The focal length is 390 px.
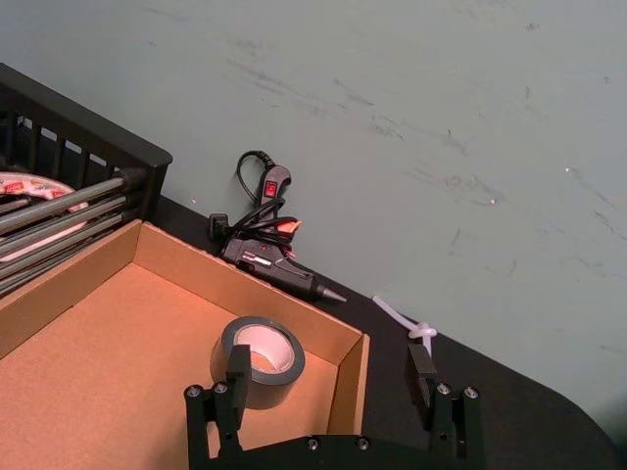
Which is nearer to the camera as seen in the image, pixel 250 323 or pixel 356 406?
pixel 356 406

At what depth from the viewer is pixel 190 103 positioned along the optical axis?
0.375 metres

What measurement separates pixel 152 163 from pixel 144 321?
11.4 centimetres

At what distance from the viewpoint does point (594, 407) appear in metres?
0.420

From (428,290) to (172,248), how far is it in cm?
25.4

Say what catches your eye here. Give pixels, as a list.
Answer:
- silver tape [257,361]

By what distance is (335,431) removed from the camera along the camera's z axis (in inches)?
9.62

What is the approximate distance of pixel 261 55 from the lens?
34.3 centimetres

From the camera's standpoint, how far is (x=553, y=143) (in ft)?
1.057

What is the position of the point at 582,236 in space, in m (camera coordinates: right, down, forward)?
(0.242, -0.004, 0.348)

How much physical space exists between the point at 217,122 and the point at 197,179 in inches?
2.59

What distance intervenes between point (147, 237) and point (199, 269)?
0.048 m

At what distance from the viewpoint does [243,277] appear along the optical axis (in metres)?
0.300

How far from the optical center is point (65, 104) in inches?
11.69

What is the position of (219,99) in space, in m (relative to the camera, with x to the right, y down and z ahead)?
(-0.092, -0.135, 0.366)

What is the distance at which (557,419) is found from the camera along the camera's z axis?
0.380 metres

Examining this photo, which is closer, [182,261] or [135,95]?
[182,261]

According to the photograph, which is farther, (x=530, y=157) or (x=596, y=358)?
(x=596, y=358)
